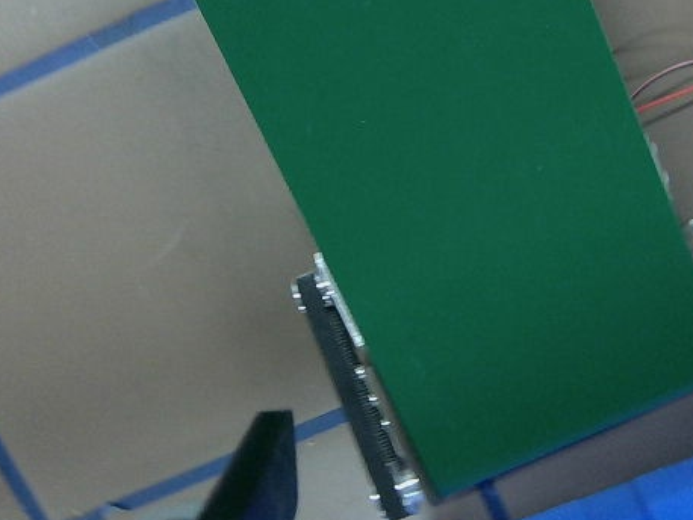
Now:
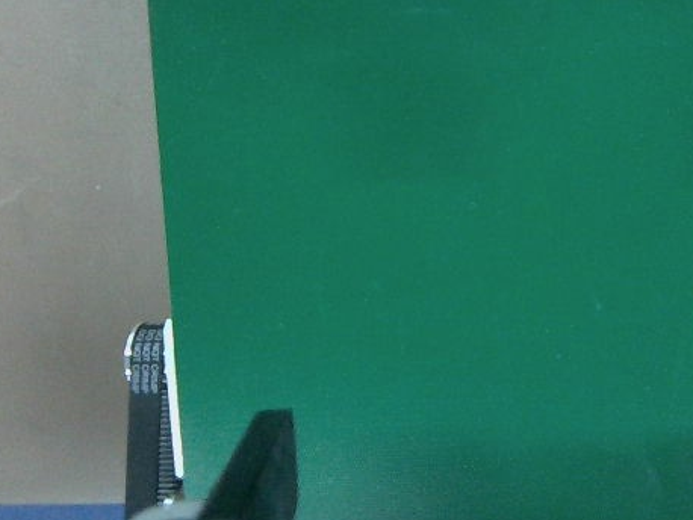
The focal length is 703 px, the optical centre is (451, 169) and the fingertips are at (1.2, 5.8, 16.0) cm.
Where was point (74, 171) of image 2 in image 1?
[208, 206]
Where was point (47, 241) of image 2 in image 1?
[210, 258]
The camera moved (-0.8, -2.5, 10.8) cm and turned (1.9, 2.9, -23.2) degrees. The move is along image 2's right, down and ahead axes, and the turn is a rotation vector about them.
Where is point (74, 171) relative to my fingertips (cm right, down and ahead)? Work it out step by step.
Same point in image 1: (208, 206)
Lens distortion: small
Corrected for the turn = (208, 206) rotated by (-1.9, -2.9, 23.2) degrees = (169, 122)
Disparity in x = 169 - 74 = 95 px
Pixels from centre = 169 - 451 = -282 px
Depth = (focal length * move right - pixels from centre * move ahead) / disparity = (703 * (-0.8) - (-282) * 10.8) / 95 = (-562.4 - (-3045.6)) / 95 = 2483.2 / 95 = 26.1 cm
Right of the camera = (x - centre x) * depth / focal length = (74 - 451) * 26.1 / 703 = -14.0 cm
Down from the camera = (y - centre y) * depth / focal length = (171 - 169) * 26.1 / 703 = 0.1 cm
Offset = (right, down, depth) - fingertips = (-14.0, 0.1, 26.1) - (1.2, 5.8, 16.0) = (-15.2, -5.7, 10.1) cm
Would closing now pinch that exact spot? no
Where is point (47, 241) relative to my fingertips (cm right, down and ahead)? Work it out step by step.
Same point in image 1: (210, 258)
Lens distortion: small
Corrected for the turn = (210, 258) rotated by (-1.9, -2.9, 23.2) degrees = (149, 171)
Disparity in x = 149 - 47 = 102 px
Pixels from centre = 149 - 451 = -302 px
Depth = (focal length * move right - pixels from centre * move ahead) / disparity = (703 * (-0.8) - (-302) * 10.8) / 102 = (-562.4 - (-3261.6)) / 102 = 2699.2 / 102 = 26.5 cm
Right of the camera = (x - centre x) * depth / focal length = (47 - 451) * 26.5 / 703 = -15.2 cm
Down from the camera = (y - centre y) * depth / focal length = (241 - 169) * 26.5 / 703 = 2.7 cm
Offset = (right, down, depth) - fingertips = (-15.2, 2.7, 26.5) - (1.2, 5.8, 16.0) = (-16.4, -3.1, 10.5) cm
Would closing now pinch that exact spot? no
